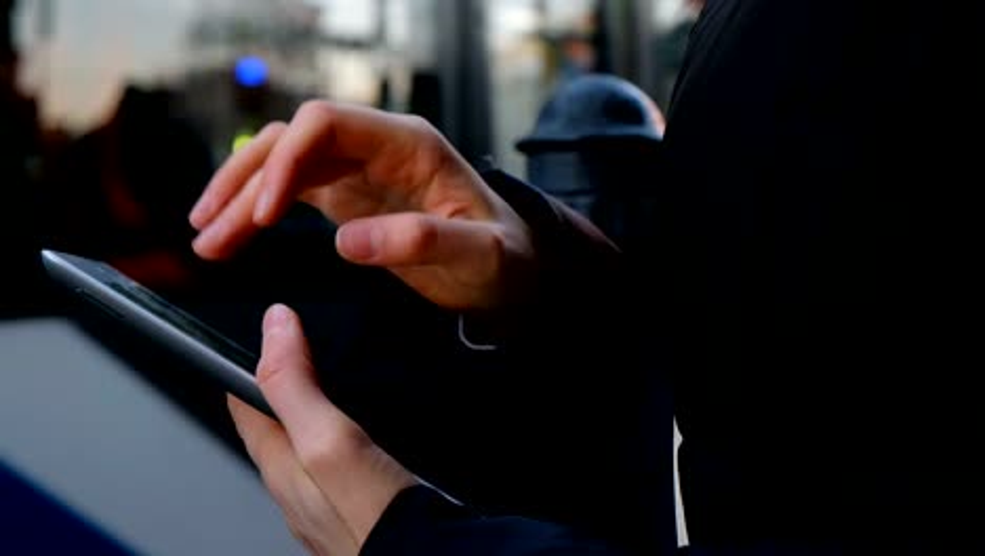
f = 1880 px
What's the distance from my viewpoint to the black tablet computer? It's 108.6 cm away.
